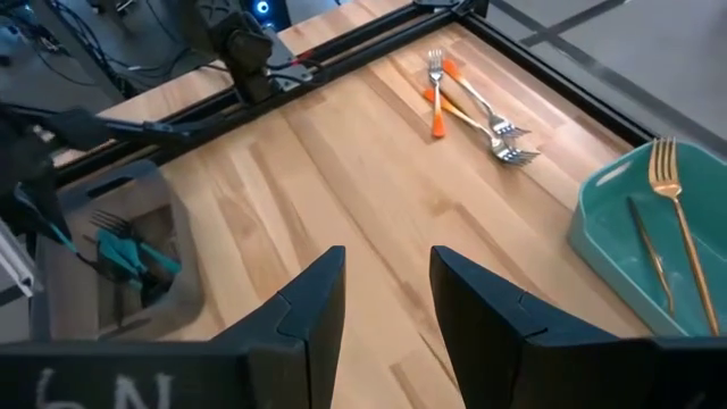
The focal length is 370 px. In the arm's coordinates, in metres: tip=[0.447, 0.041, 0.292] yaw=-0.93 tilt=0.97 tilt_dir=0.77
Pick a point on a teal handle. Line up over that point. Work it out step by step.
Teal handle: pixel (167, 263)
Spot straight below the gripper: (430, 394)
Offset right in the image ≈ -0.306 m
Offset up in the image ≈ 0.147 m
Image right, in the arm's axes = (cos(yaw), sin(yaw)) = (cos(-0.93), sin(-0.93)) = (0.598, -0.802)
Image up, in the arm's axes = (-sin(yaw), cos(yaw)) = (0.802, 0.598)
Move = offset right · image right + offset up · image up = -0.306 · (0.598, -0.802) + 0.147 · (0.802, 0.598) = (-0.065, 0.333) m
Target = tip + move = (0.447, 0.041) + (-0.065, 0.333) = (0.382, 0.374) m
Length of the move = √((-0.065)² + 0.333²) = 0.339 m
Lined up already (within 0.02 m)? 0.339 ≥ 0.02, so no
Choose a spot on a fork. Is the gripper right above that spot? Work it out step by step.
Fork: pixel (662, 160)
Spot straight below the gripper: (430, 394)
Offset right in the image ≈ 0.257 m
Offset up in the image ≈ 0.201 m
Image right, in the arm's axes = (cos(yaw), sin(yaw)) = (cos(-0.93), sin(-0.93)) = (0.598, -0.802)
Image up, in the arm's axes = (-sin(yaw), cos(yaw)) = (0.802, 0.598)
Move = offset right · image right + offset up · image up = 0.257 · (0.598, -0.802) + 0.201 · (0.802, 0.598) = (0.315, -0.086) m
Target = tip + move = (0.447, 0.041) + (0.315, -0.086) = (0.762, -0.045) m
Length of the move = √(0.315² + (-0.086)²) = 0.327 m
Lined up (within 0.02 m)? 0.327 ≥ 0.02, so no
